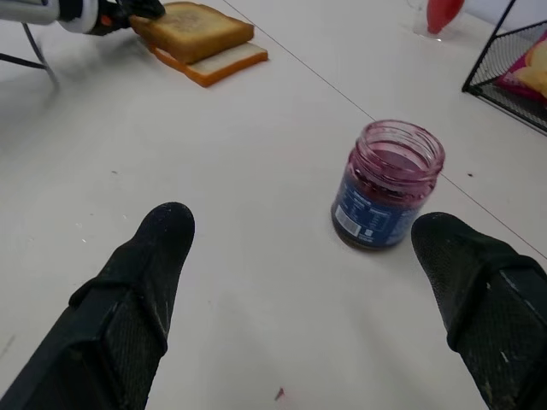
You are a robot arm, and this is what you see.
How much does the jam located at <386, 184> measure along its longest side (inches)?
3.4 inches.
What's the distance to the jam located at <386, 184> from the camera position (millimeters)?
194 millimeters.
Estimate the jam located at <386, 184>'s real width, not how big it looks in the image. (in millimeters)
52 millimeters.
